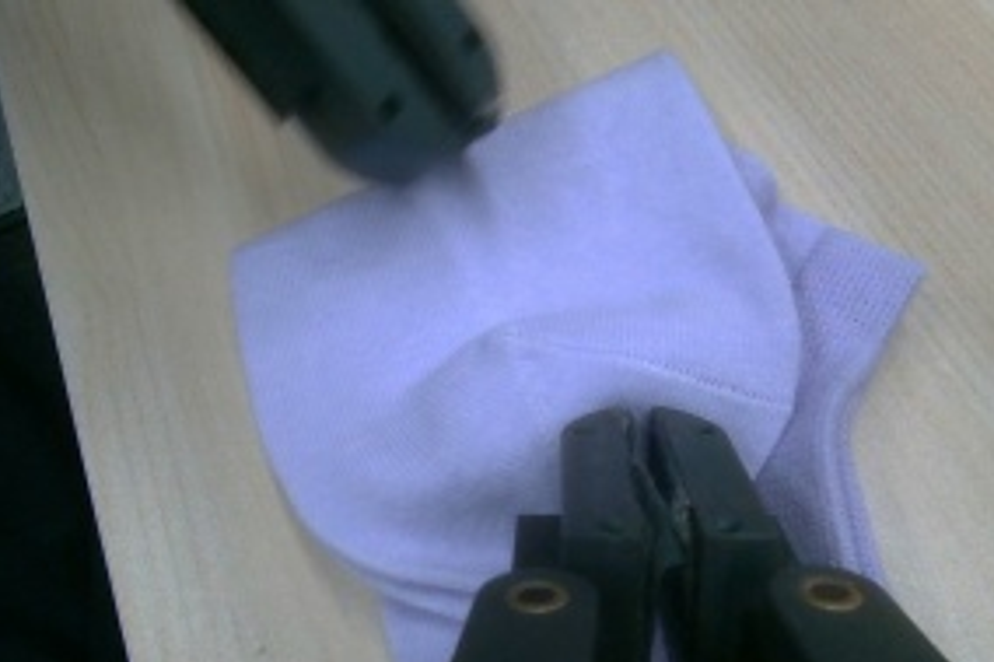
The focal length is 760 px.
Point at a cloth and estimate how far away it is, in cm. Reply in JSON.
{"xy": [589, 271], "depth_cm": 10.9}
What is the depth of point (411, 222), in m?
0.12
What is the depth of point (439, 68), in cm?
10.5
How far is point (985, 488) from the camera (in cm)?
12.0
